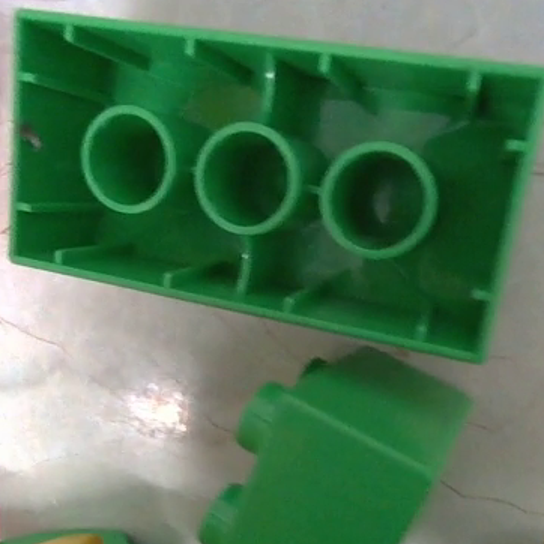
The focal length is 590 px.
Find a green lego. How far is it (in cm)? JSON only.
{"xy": [328, 187], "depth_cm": 6.8}
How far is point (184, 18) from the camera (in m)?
0.089
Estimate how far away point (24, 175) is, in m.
0.077
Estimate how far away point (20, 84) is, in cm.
7.3
